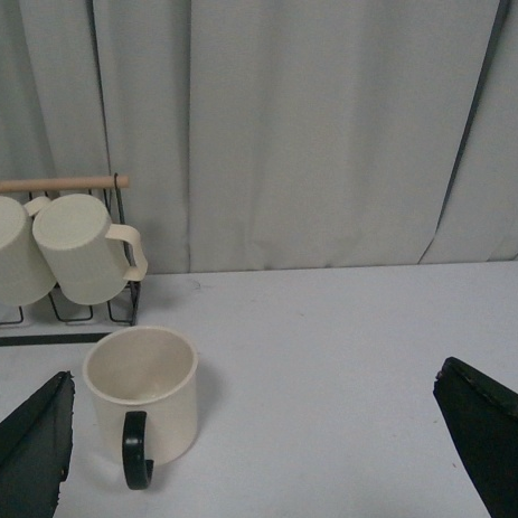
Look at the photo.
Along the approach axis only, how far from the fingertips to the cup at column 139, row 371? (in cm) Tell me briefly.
25.0 cm forward.
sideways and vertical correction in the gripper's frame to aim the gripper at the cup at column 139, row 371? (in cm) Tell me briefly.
The gripper should go 6.8 cm left and 22.8 cm down.
